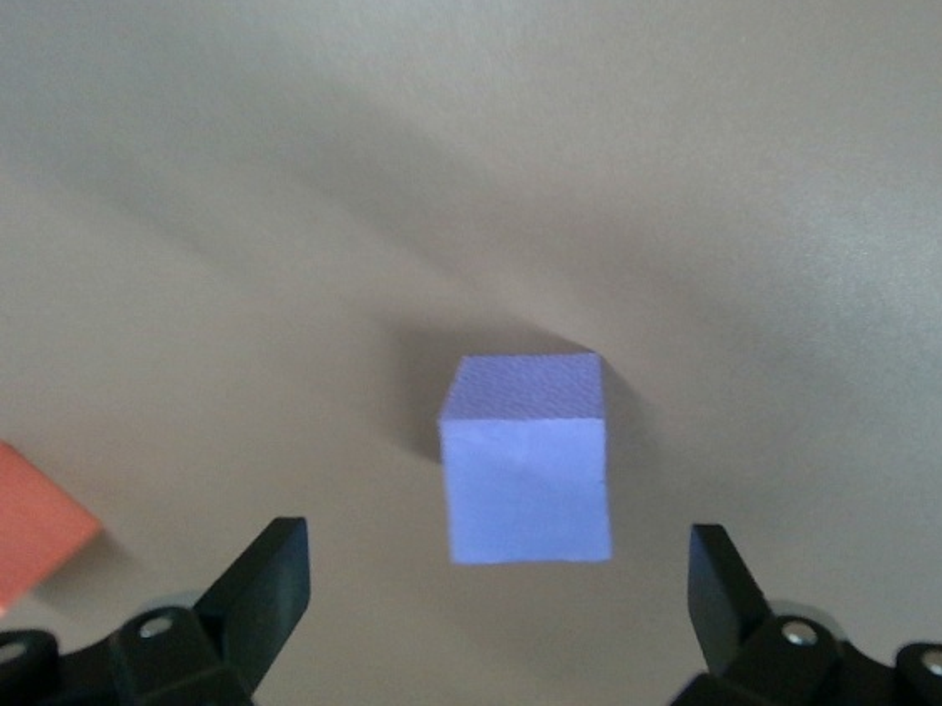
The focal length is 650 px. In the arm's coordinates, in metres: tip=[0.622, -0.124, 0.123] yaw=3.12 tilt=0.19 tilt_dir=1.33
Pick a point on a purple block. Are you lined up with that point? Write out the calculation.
Purple block: at (522, 464)
Spot straight below the gripper: (519, 434)
Offset right in the picture ≈ 0.000 m
Offset up in the picture ≈ -0.012 m
Picture right, in the arm's axes = (cos(yaw), sin(yaw)) = (cos(3.12), sin(3.12)) = (-1.000, 0.022)
Picture up, in the arm's axes = (-sin(yaw), cos(yaw)) = (-0.022, -1.000)
Move = offset right × picture right + offset up × picture up = 0.000 × (-1.000, 0.022) + (-0.012) × (-0.022, -1.000) = (0.000, 0.012) m
Goal = tip + move = (0.622, -0.124) + (0.000, 0.012) = (0.622, -0.112) m
Distance to move = √(0.000² + 0.012²) = 0.012 m
Lined up (within 0.02 m)? 0.012 < 0.02, so yes
